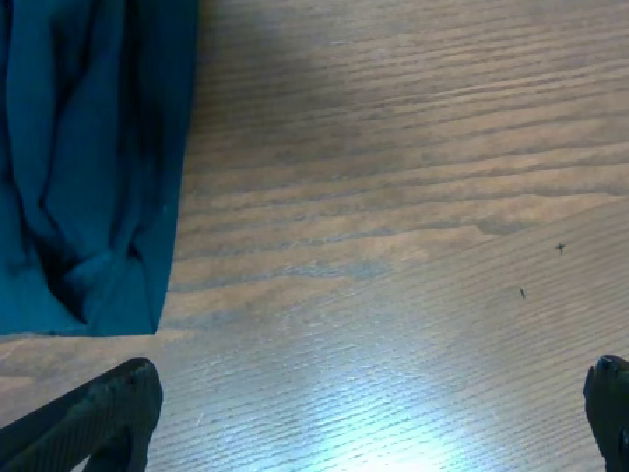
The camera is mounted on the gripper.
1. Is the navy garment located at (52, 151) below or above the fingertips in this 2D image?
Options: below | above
above
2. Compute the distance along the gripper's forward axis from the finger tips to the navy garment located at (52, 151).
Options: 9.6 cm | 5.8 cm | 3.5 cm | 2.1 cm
9.6 cm
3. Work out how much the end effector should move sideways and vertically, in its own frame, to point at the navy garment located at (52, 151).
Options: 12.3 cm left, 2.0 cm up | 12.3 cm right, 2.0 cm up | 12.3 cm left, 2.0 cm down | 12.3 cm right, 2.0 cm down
12.3 cm left, 2.0 cm up
